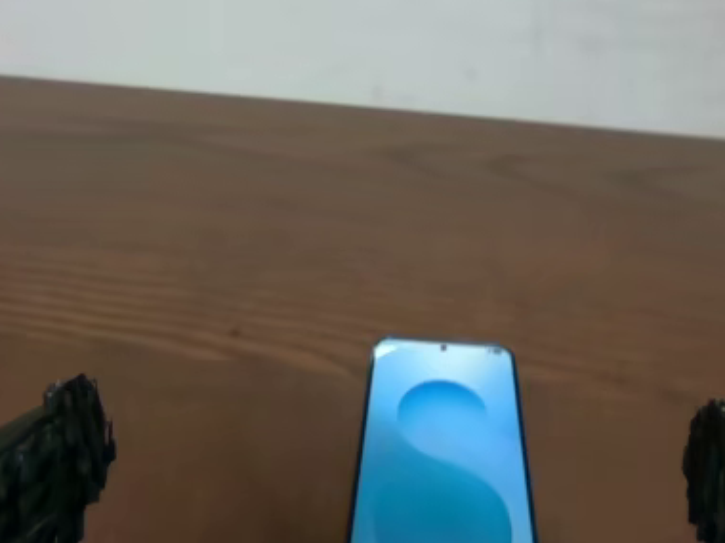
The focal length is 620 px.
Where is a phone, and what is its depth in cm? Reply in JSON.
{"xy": [441, 498], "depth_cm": 25.7}
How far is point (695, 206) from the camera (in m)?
0.491
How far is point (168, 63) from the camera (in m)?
0.604
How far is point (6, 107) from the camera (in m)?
0.564
